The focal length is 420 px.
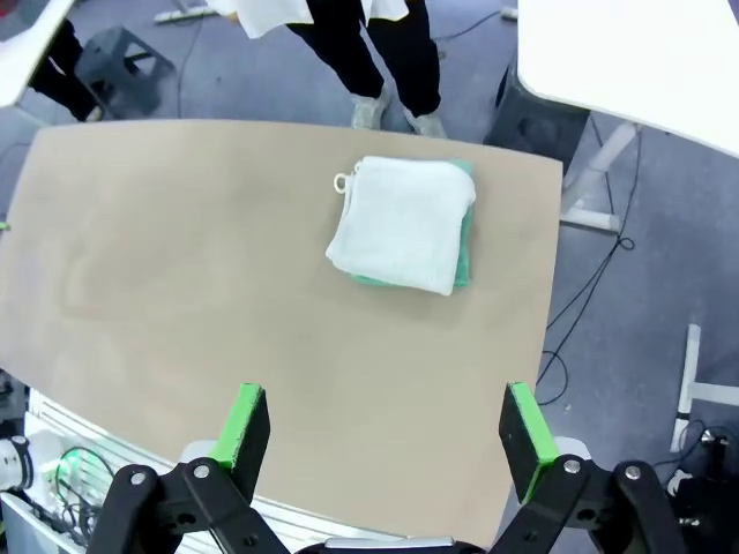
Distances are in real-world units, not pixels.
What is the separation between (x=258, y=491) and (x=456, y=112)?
151.1cm

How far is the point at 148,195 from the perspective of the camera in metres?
0.68

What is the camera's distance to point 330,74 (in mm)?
1674

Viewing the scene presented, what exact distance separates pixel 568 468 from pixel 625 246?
1.62 metres

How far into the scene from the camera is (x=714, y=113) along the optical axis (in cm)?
57.5

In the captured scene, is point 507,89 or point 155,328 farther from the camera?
point 507,89

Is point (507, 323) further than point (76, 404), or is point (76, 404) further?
point (76, 404)

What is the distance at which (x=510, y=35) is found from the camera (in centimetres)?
158.9

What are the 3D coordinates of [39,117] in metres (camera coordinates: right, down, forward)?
(-2.146, -1.100, 1.940)

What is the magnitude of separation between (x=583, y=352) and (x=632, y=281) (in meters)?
0.34

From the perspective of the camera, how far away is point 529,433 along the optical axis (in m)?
0.11

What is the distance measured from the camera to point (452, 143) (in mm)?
624

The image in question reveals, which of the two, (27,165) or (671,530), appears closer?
(671,530)

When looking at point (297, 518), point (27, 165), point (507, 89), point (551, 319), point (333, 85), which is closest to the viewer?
point (297, 518)

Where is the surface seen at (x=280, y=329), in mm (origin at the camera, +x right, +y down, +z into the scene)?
(-135, 63, 611)

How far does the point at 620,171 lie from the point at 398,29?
1101 millimetres

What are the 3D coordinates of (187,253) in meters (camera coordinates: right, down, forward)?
(-0.305, -0.056, 0.653)

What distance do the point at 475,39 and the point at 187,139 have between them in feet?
4.83

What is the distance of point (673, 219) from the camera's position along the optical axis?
1.38 meters

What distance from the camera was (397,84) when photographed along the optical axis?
1.23 metres

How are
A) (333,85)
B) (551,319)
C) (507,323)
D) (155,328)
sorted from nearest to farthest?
(507,323), (155,328), (551,319), (333,85)

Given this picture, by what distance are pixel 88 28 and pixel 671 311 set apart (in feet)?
12.24

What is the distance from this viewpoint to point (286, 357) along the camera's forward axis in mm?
604
